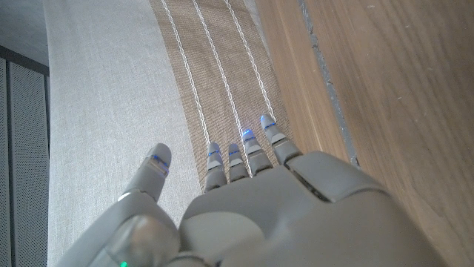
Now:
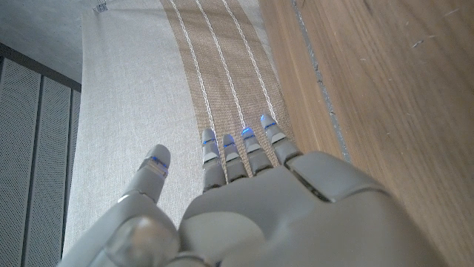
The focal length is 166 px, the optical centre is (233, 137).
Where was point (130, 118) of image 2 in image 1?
[109, 103]
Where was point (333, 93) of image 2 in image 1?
[331, 58]
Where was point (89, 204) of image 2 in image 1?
[71, 198]
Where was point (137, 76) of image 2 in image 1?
[112, 55]
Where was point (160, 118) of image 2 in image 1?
[141, 101]
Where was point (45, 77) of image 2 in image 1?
[11, 63]
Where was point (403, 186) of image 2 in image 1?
[414, 160]
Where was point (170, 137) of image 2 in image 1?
[154, 122]
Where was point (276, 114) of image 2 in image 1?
[267, 92]
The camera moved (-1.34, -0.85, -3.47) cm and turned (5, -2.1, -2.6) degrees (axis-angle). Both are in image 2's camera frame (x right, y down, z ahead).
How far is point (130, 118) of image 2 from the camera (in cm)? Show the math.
In image 1: (109, 103)
Lens distortion: small
Corrected for the turn = (109, 103) rotated by (-5, 2.1, 2.6) degrees = (121, 113)
Disparity in x = 121 - 130 = -9 px, too small to triangulate
Depth by eye: about 62.9 cm
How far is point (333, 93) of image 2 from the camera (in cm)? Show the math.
In image 1: (331, 58)
Lens distortion: small, but non-square pixels can throw off triangulation
Depth by eye: about 26.2 cm
